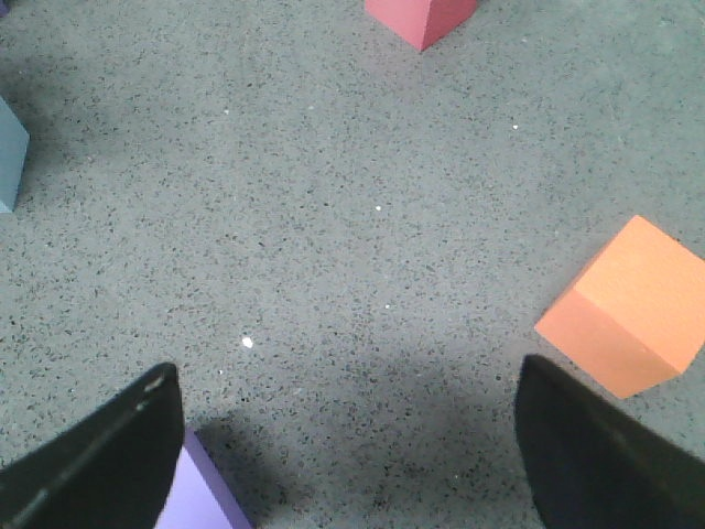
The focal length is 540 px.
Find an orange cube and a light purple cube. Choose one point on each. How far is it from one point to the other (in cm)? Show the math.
Orange cube: at (628, 320), depth ~ 25.9 cm
Light purple cube: at (199, 501), depth ~ 21.8 cm
Gap in the image plane ~ 20.3 cm
Depth gap = 25.9 - 21.8 = 4.1 cm
Distance = sqrt(gap in the image plane**2 + depth gap**2) = sqrt(20.3**2 + 4.1**2) = 20.7 cm
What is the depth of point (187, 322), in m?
0.314
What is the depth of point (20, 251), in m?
0.329
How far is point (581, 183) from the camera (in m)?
0.368
